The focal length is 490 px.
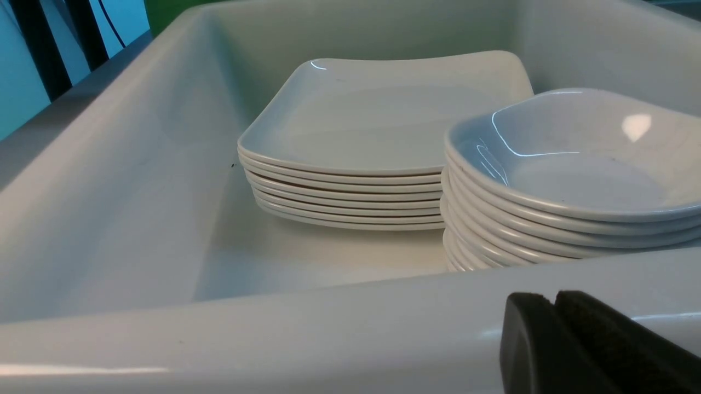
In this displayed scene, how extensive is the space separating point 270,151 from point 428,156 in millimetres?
132

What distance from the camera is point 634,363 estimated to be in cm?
8.6

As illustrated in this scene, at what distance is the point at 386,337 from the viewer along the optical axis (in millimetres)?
136

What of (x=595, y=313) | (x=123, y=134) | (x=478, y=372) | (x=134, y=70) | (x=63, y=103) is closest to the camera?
(x=595, y=313)

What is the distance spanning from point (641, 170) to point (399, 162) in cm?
17.1

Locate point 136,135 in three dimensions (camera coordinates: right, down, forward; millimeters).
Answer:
(-146, -45, 335)

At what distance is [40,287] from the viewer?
0.727ft

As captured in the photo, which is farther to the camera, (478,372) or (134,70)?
(134,70)

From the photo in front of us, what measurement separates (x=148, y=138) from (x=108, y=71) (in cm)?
65.6

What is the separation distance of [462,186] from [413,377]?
100mm

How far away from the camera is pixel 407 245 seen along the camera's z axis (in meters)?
0.388

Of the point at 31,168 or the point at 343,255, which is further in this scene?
the point at 343,255

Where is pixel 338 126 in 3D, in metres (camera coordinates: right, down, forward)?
(-0.013, -0.070, 0.448)

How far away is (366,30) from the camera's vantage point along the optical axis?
1.839 feet

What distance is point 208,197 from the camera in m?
0.456

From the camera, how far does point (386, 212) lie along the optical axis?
369 mm

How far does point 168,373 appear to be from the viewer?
13.5 cm

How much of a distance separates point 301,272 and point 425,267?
9.4cm

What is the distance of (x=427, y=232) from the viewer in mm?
400

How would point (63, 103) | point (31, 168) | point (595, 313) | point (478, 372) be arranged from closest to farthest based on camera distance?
point (595, 313) < point (478, 372) < point (31, 168) < point (63, 103)

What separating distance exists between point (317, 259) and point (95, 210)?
0.166 meters

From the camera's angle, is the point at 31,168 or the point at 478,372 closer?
the point at 478,372

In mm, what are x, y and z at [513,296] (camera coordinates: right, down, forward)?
(37, 21, 113)
